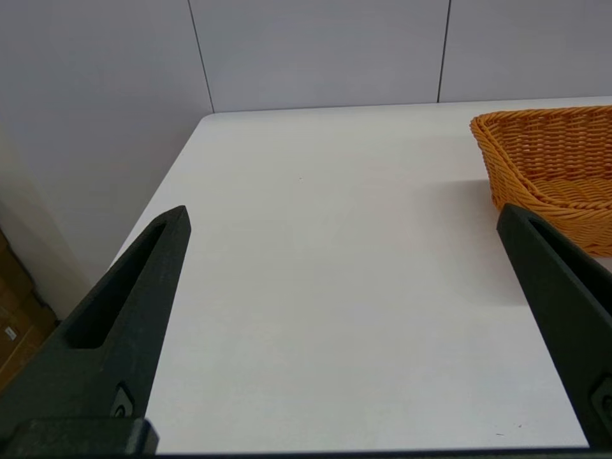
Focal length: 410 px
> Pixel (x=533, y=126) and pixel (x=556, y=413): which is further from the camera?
pixel (x=533, y=126)
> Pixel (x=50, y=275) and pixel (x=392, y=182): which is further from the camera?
pixel (x=50, y=275)
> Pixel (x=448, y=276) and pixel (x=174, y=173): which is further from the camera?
pixel (x=174, y=173)
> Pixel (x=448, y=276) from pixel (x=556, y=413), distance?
14.4cm
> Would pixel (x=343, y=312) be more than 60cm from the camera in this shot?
no
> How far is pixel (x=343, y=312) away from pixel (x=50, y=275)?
94.1cm
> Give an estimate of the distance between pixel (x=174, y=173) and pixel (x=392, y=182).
29.7cm
